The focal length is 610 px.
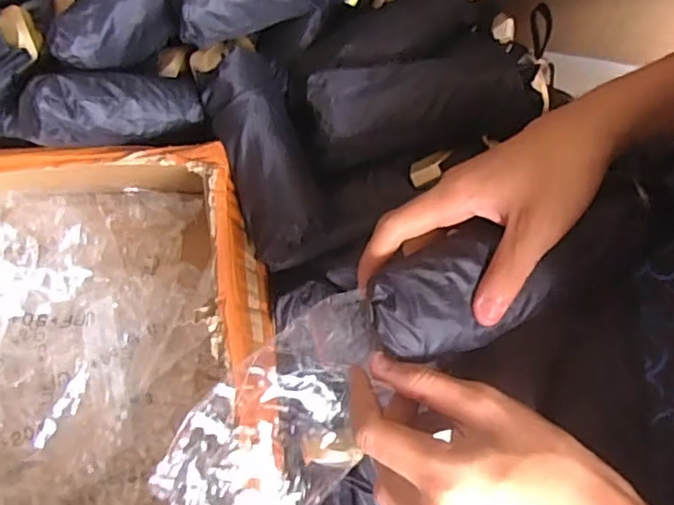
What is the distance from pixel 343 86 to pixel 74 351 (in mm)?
362

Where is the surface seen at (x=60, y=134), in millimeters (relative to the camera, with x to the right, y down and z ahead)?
(-190, -81, 433)

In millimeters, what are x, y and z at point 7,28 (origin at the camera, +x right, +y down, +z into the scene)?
(-246, -168, 471)

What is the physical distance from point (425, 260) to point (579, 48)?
42.1cm

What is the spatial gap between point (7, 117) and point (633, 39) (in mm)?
563

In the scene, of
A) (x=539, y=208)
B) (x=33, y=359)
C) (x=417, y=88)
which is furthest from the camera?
(x=33, y=359)

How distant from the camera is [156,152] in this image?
0.449 m

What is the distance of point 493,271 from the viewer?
31.2cm

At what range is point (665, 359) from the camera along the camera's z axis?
1.162ft

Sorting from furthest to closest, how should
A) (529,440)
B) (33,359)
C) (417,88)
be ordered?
1. (33,359)
2. (417,88)
3. (529,440)

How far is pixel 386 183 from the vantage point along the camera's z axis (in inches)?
17.70

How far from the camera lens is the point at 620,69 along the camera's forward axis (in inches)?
25.28

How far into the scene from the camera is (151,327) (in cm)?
57.3

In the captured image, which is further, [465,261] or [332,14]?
[332,14]

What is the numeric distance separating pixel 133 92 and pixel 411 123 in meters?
0.204

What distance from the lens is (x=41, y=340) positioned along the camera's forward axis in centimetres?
58.0

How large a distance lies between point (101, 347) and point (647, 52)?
1.990 feet

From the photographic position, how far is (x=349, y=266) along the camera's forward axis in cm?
51.0

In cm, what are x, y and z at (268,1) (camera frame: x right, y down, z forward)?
(-5.0, -18.6, 45.3)

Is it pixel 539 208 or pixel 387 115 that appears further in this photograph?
pixel 387 115

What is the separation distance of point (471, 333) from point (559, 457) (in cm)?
7.4

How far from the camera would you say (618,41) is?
589mm

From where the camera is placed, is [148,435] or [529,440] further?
[148,435]
